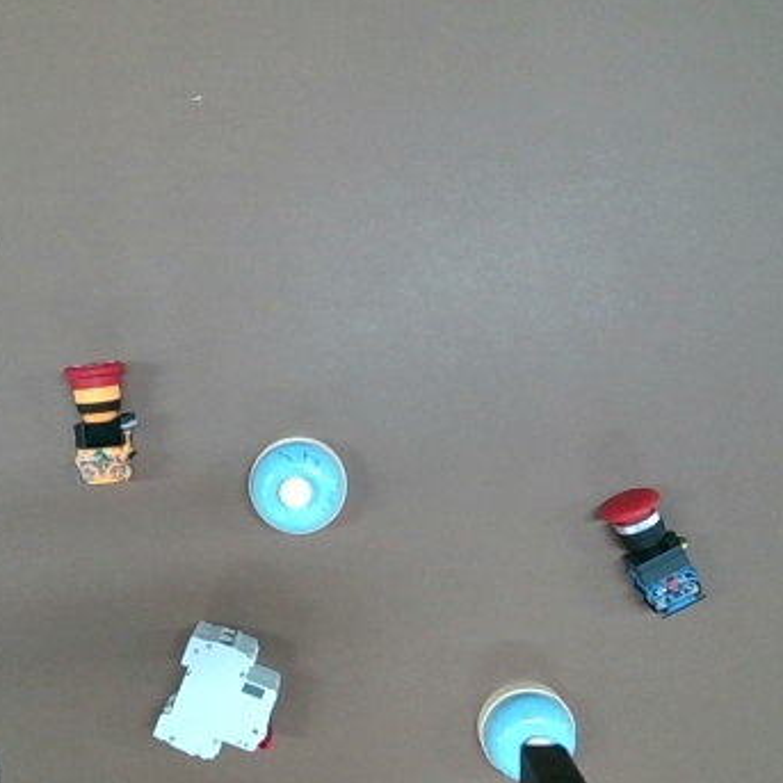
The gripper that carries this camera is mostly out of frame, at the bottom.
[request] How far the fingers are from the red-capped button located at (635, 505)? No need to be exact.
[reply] About 448 millimeters straight-line.
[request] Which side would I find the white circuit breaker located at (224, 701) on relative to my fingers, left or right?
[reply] Going by the photo, left.
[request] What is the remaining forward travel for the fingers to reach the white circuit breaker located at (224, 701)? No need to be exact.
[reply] 393 millimeters.
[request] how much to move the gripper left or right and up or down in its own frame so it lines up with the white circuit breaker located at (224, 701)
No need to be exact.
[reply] Shift 45 millimeters to the left and 155 millimeters down.
